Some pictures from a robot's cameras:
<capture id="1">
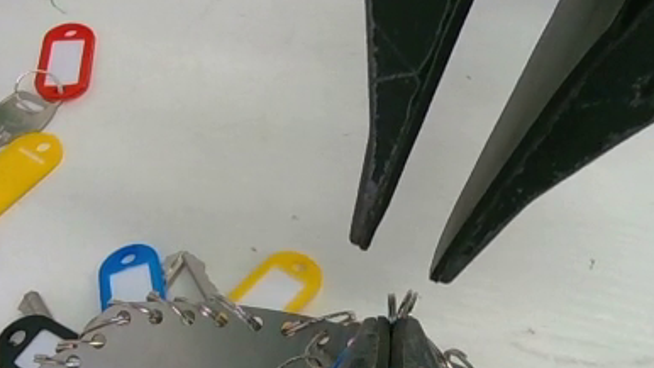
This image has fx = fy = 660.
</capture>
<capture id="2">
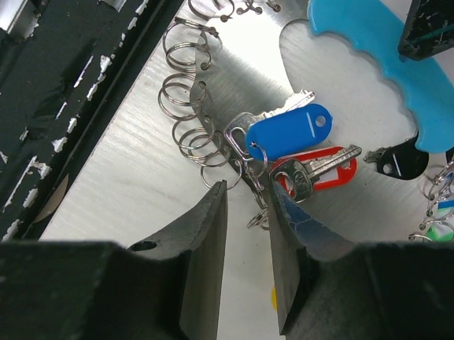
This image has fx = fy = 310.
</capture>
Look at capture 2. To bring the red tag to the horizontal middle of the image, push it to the left.
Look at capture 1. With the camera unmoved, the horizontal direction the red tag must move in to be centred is right.
